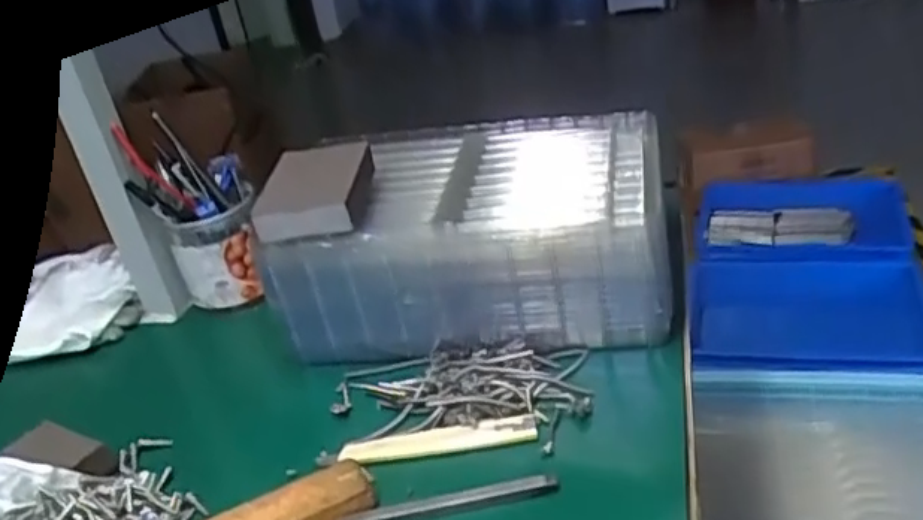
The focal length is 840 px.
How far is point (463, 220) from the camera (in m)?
0.579
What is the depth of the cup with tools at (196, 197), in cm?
70.3
